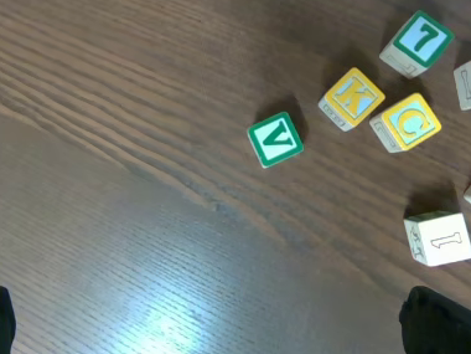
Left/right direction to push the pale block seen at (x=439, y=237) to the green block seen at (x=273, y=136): left.
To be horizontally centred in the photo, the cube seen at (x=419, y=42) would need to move left.
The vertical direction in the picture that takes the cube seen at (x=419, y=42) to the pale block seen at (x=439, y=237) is down.
